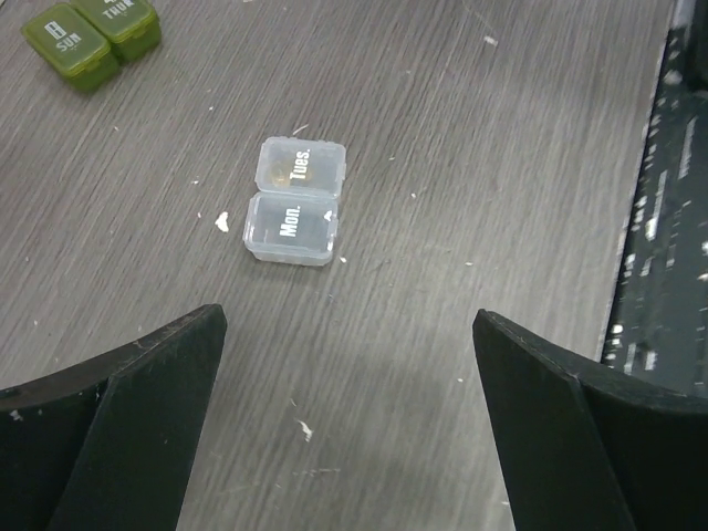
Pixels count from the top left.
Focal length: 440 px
gripper lateral delta to the green box at (x=60, y=35) (mm; positive means left) = 146
TCP advance needed to reach the green box at (x=60, y=35) (mm) = 145
